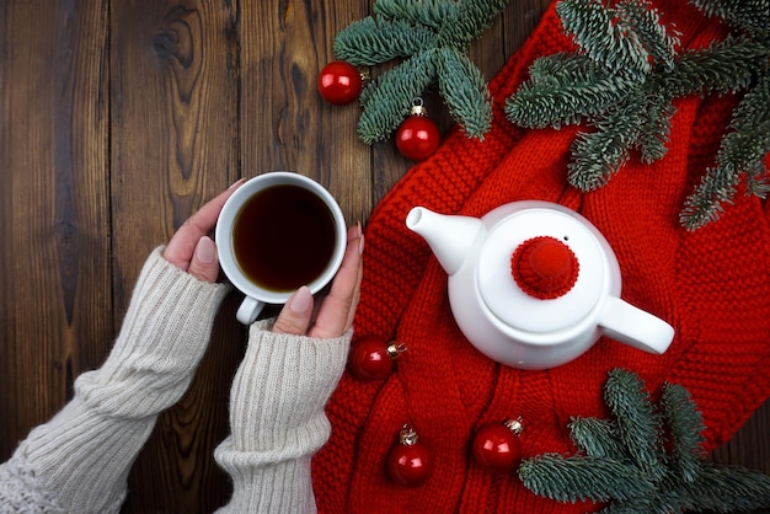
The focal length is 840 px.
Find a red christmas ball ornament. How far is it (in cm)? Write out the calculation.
Pixel: (417, 134)
Edges: (416, 160), (420, 98)
Span in the image = √((420 − 416)² + (160 − 98)²) = 62 px
Physical span ≈ 4.8 cm
Distance = focal length × physical span ÷ span in the image = 840 × 4.8 ÷ 62 = 65.0 cm
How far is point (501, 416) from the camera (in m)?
0.670
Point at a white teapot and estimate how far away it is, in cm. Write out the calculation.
Pixel: (534, 284)
Edges: (406, 223), (667, 348)
Span in the image = √((667 − 406)² + (348 − 223)²) = 289 px
Physical span ≈ 20.2 cm
Distance = focal length × physical span ÷ span in the image = 840 × 20.2 ÷ 289 = 58.7 cm
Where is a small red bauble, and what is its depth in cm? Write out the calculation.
Pixel: (410, 459)
Edges: (406, 424), (412, 486)
Span in the image = √((412 − 406)² + (486 − 424)²) = 62 px
Physical span ≈ 4.8 cm
Distance = focal length × physical span ÷ span in the image = 840 × 4.8 ÷ 62 = 65.0 cm
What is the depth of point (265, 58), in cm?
69.1
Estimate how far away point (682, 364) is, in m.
0.674
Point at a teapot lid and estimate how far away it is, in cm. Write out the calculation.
Pixel: (543, 268)
Edges: (479, 284), (610, 251)
Span in the image = √((610 − 479)² + (284 − 251)²) = 135 px
Physical span ≈ 9.4 cm
Distance = focal length × physical span ÷ span in the image = 840 × 9.4 ÷ 135 = 58.5 cm
